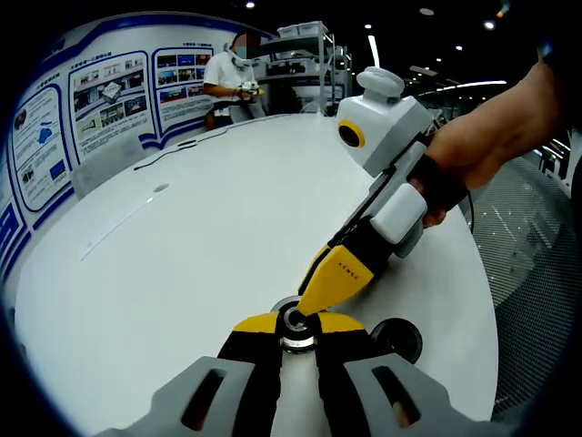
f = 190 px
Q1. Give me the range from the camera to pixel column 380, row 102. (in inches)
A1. Close to 4.6 inches.

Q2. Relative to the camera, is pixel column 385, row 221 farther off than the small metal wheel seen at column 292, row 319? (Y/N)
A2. N

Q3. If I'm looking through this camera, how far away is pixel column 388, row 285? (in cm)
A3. Estimated at 15.7 centimeters.

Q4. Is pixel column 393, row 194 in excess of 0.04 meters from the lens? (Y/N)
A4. Y

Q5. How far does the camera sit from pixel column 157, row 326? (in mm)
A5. Close to 123 millimeters.

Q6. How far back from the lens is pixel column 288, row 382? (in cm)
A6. I'd say 9.7 centimeters.

